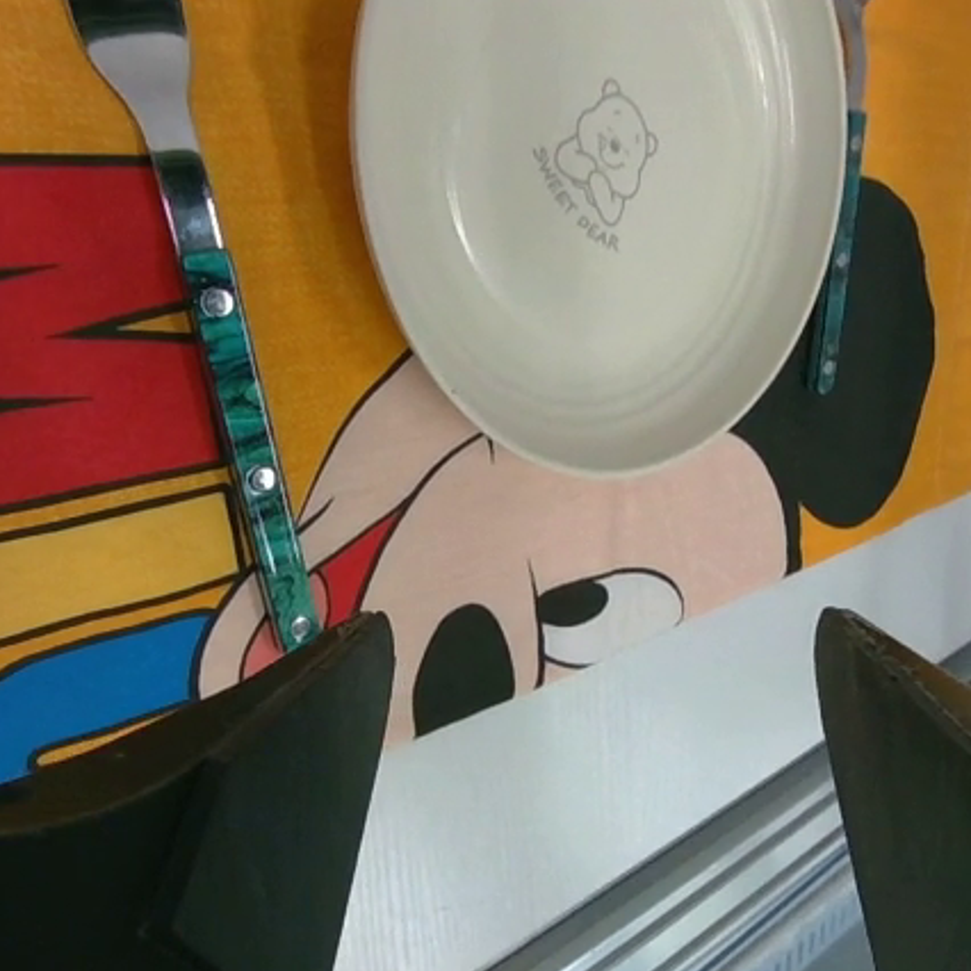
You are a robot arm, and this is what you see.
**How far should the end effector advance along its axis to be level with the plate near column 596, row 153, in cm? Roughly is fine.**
19cm.

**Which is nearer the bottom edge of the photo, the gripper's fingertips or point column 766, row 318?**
The gripper's fingertips.

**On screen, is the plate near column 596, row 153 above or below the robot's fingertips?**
Above.

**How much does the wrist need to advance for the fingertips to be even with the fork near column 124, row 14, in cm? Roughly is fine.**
12cm.

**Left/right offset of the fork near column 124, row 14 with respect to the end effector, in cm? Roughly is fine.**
Left by 10cm.

